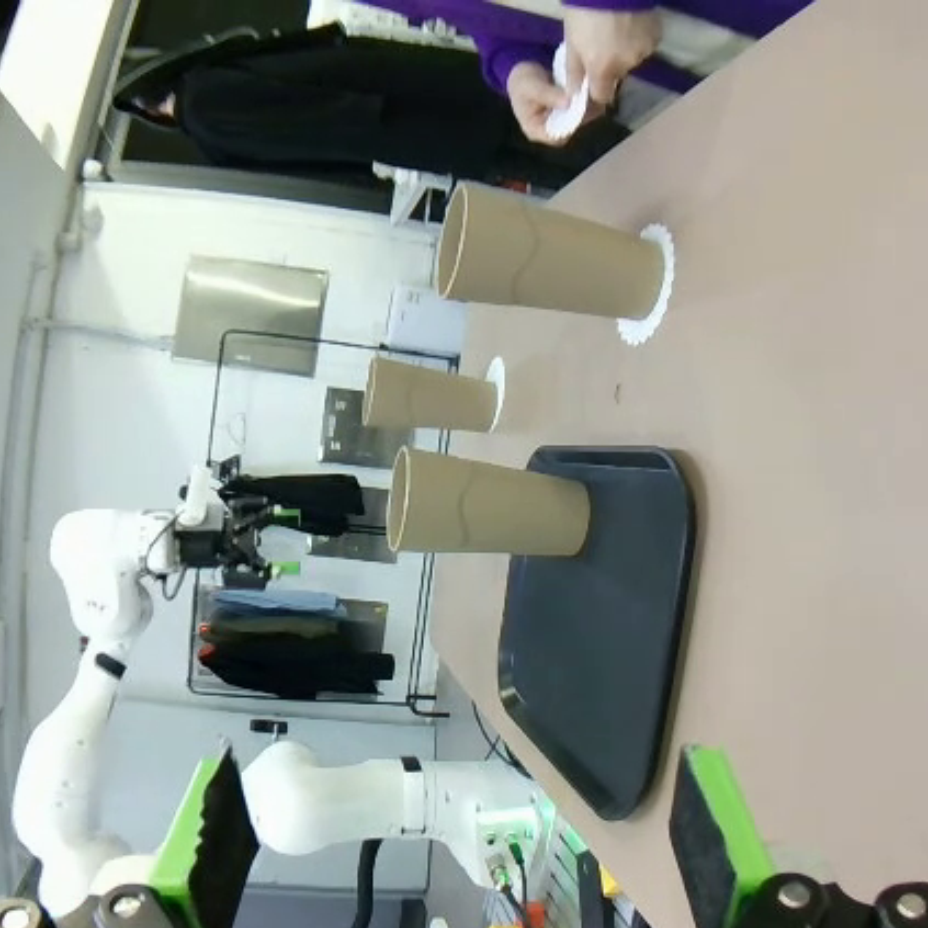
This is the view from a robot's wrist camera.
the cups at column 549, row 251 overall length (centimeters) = 16.8
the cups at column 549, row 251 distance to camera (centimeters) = 52.8
